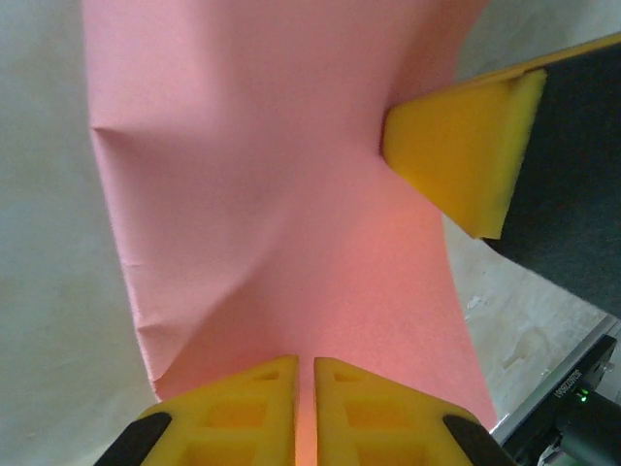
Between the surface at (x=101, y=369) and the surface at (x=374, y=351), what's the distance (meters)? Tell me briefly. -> Going straight from the surface at (x=101, y=369) to the surface at (x=374, y=351) covers 0.088 meters.
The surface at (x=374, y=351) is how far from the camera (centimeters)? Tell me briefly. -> The camera is separated from the surface at (x=374, y=351) by 13.4 centimeters.
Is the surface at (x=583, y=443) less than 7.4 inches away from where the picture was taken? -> No.
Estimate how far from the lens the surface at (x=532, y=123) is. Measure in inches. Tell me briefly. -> The range from the camera to the surface at (x=532, y=123) is 2.6 inches.
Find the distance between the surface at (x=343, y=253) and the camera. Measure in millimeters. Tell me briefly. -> Measured from the camera, the surface at (x=343, y=253) is 108 millimeters away.
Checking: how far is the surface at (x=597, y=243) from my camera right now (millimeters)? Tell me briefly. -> The surface at (x=597, y=243) appears at a camera distance of 66 millimeters.
